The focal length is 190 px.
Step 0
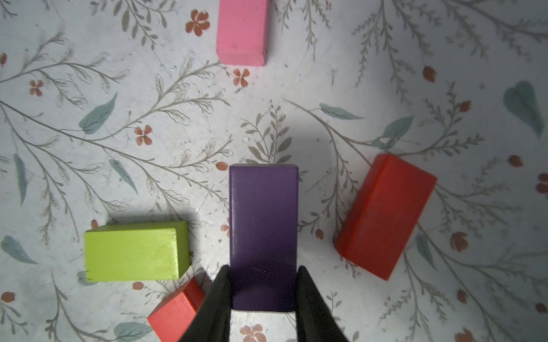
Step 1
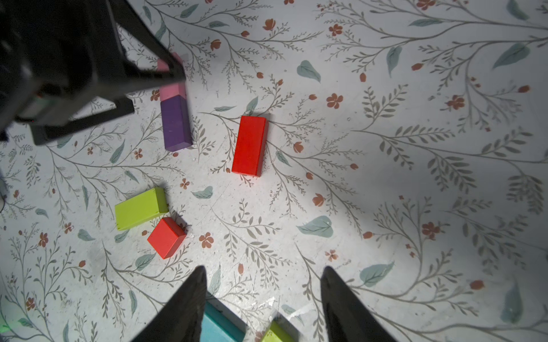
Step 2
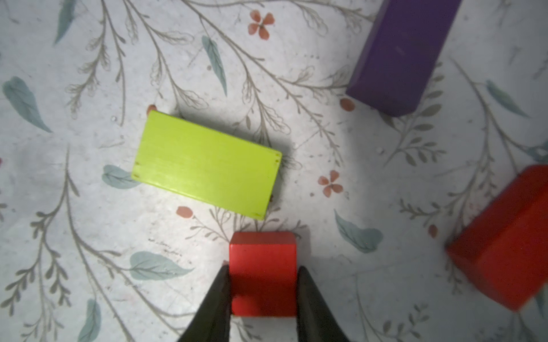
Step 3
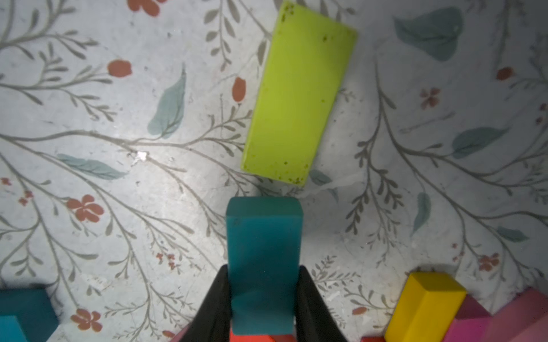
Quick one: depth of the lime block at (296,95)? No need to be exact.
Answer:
7 cm.
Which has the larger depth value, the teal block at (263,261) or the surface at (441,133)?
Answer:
The surface at (441,133).
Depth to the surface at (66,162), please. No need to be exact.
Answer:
9 cm.
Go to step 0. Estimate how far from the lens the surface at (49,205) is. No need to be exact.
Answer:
14 cm.
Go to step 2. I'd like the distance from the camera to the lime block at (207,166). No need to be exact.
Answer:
8 cm.
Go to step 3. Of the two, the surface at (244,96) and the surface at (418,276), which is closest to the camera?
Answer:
The surface at (244,96).
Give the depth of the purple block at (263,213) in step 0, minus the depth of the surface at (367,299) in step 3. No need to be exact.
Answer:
-5 cm.
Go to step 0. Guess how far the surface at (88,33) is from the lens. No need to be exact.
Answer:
13 cm.
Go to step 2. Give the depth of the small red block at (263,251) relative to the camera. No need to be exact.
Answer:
8 cm.
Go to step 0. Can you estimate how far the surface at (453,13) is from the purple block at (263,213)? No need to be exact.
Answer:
16 cm.
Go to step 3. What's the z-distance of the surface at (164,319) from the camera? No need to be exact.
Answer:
12 cm.
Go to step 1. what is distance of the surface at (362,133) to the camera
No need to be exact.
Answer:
20 cm.
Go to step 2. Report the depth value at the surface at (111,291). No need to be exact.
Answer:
10 cm.
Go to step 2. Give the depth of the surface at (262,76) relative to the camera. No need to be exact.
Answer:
10 cm.
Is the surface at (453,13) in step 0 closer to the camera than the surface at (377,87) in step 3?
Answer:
No.
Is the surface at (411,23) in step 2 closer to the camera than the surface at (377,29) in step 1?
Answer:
Yes.
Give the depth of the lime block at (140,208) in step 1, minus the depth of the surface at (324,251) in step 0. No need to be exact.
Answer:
10 cm.
